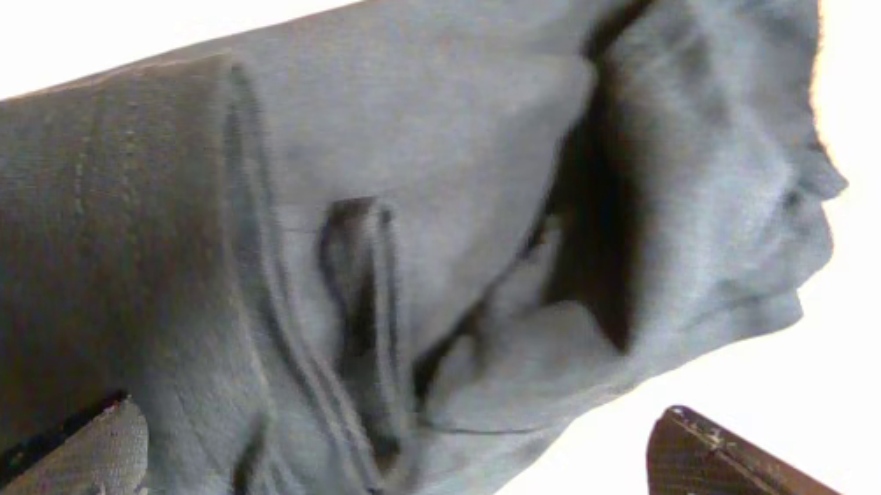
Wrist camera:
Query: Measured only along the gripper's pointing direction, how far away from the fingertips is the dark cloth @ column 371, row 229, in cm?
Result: 7 centimeters or so.
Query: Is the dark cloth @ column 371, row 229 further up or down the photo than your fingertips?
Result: In the photo, the dark cloth @ column 371, row 229 appears further up.
